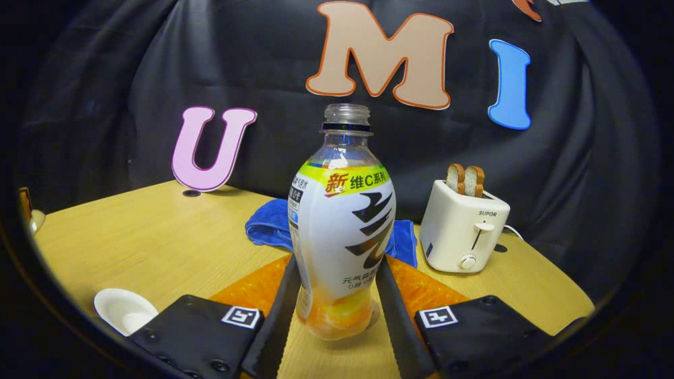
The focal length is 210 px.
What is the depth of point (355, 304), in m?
0.11
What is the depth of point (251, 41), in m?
0.50
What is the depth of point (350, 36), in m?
0.45
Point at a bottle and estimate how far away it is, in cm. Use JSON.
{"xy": [341, 193], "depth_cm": 8.6}
